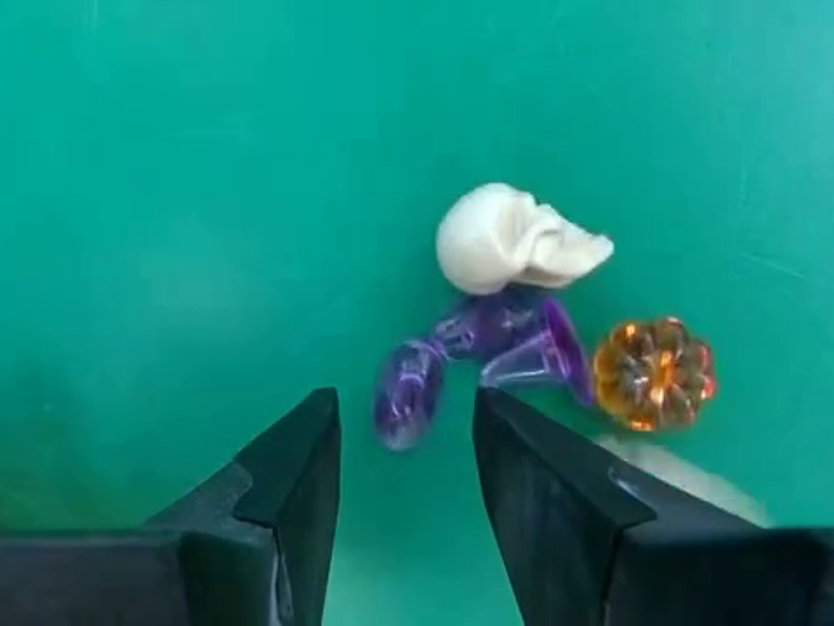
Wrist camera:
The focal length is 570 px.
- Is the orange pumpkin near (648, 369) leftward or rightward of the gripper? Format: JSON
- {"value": "right"}
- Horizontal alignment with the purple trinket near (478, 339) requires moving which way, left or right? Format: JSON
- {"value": "right"}
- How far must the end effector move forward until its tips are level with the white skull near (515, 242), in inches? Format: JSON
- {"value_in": 0.4}
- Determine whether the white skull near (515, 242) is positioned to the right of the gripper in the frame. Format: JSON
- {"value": true}
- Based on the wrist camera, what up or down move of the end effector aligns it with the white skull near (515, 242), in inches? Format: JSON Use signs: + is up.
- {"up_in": 1.3}
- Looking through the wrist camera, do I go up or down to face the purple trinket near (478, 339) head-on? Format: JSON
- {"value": "up"}
